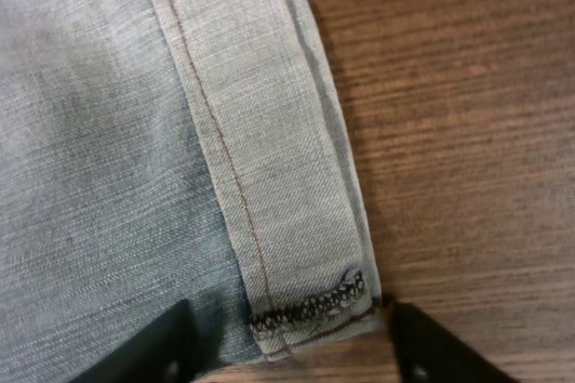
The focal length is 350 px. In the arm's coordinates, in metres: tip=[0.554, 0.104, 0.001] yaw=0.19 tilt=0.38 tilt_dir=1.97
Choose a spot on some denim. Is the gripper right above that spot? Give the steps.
Denim: at (159, 190)
Where the gripper would land: (301, 315)
Gap right in the image ≈ -0.040 m
Gap up in the image ≈ 0.033 m
Image right, in the arm's axes = (cos(yaw), sin(yaw)) = (cos(0.19), sin(0.19)) = (0.982, 0.189)
Image up, in the arm's axes = (-sin(yaw), cos(yaw)) = (-0.189, 0.982)
Move = gap right * image right + gap up * image up = -0.040 * (0.982, 0.189) + 0.033 * (-0.189, 0.982) = (-0.046, 0.025) m
Goal = tip + move = (0.554, 0.104) + (-0.046, 0.025) = (0.508, 0.129) m
Distance to move = sqrt((-0.046)^2 + 0.025^2) = 0.052 m
Lined up (within 0.02 m)? 0.052 >= 0.02, so no
